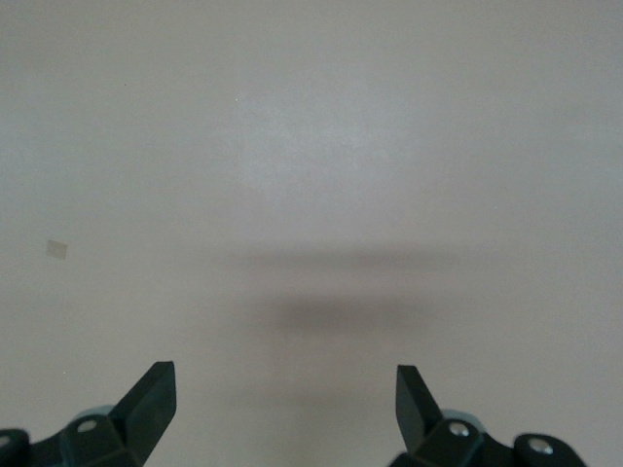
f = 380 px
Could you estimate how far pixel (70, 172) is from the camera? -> 53.8 centimetres
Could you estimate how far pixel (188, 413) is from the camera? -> 58.0 centimetres
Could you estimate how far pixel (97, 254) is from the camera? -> 55.1 centimetres
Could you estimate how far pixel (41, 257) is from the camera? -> 55.4 centimetres
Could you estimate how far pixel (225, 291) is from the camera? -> 55.3 centimetres
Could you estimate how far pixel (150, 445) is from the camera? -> 12.5 centimetres
